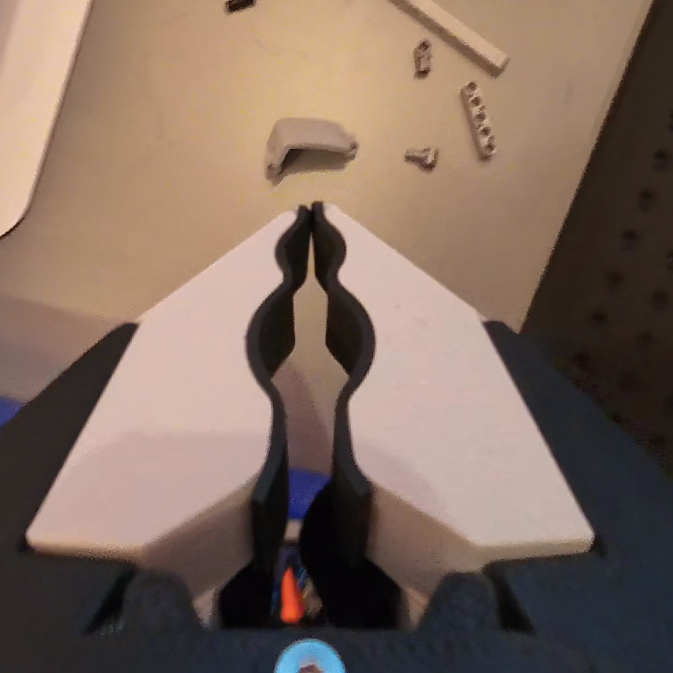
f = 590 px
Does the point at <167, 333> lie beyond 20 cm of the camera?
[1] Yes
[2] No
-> 2
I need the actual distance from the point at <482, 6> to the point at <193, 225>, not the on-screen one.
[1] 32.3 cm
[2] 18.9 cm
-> 2
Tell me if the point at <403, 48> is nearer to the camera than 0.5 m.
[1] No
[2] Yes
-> 2
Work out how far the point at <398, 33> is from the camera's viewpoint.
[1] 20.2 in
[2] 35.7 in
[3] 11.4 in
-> 3
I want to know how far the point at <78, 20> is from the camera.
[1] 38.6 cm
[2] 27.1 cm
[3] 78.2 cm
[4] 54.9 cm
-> 2
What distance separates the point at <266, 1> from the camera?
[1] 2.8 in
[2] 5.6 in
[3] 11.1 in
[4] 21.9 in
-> 3
